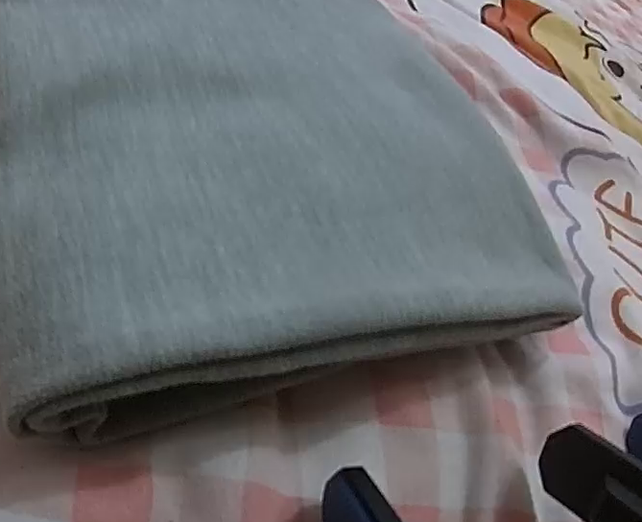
Work out which of pixel (35, 412) and pixel (52, 130) is closer to the camera. Answer in a sentence.
=> The nearer one is pixel (35, 412).
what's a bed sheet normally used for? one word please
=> sleeping
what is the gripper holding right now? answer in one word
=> nothing
how far apart pixel (52, 130) and pixel (29, 502)
[millimeters] Tell me briefly.
=> Looks like 86 millimetres.
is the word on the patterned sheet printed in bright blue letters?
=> no, the letters are orange-brown
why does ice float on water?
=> ice is less dense than liquid water because water expands when it freezes.
